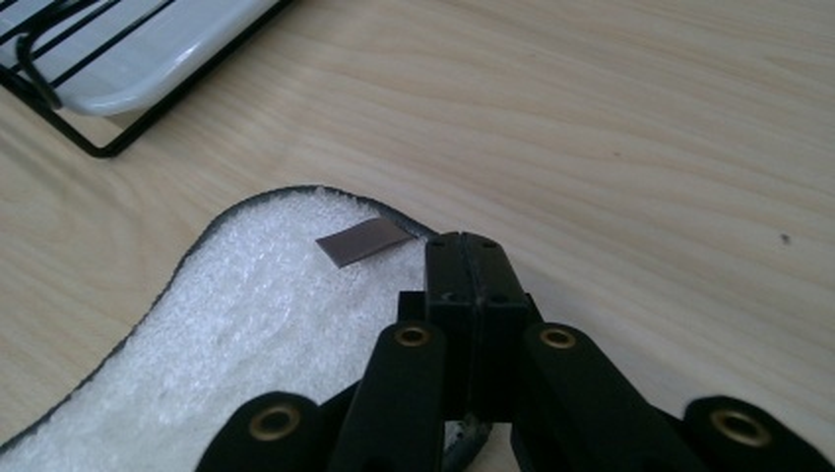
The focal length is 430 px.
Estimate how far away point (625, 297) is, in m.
0.12
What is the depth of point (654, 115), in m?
0.15
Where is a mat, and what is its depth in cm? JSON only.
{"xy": [245, 333], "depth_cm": 12.3}
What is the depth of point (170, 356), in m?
0.12
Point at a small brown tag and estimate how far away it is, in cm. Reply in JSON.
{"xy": [361, 240], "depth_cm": 12.1}
